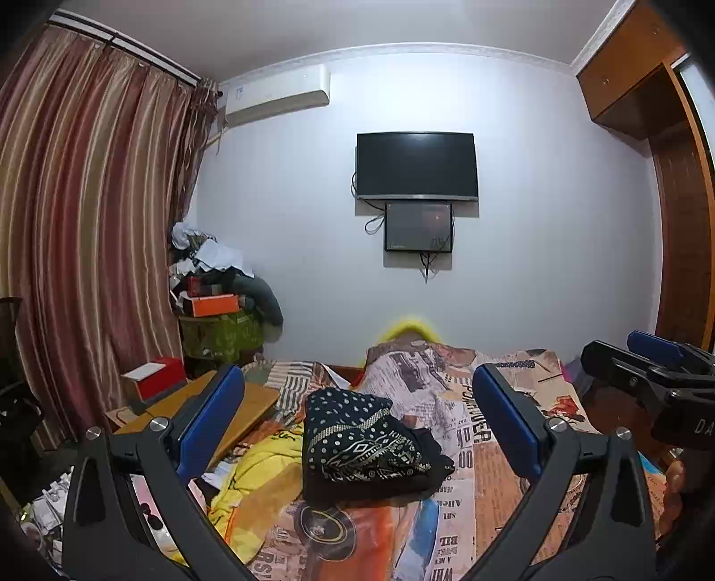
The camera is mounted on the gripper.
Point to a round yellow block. No round yellow block in this image.
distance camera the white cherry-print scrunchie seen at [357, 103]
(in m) White cherry-print scrunchie not found.
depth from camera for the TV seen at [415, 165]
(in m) 1.5 m.
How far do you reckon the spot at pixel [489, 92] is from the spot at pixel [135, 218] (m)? 2.4 m.
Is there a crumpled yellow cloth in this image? Yes.
